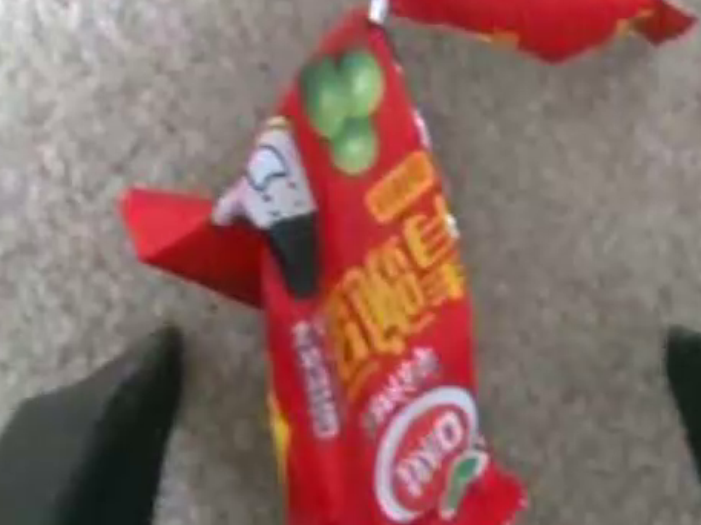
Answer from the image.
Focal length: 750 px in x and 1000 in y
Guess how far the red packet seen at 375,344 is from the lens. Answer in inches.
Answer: 4.6 inches.
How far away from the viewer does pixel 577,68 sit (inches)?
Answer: 5.6 inches.
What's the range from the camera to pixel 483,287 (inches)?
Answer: 5.2 inches.
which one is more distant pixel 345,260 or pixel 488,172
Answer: Pixel 488,172.
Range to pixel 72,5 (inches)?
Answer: 5.5 inches.
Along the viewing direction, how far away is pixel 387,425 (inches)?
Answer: 4.5 inches.
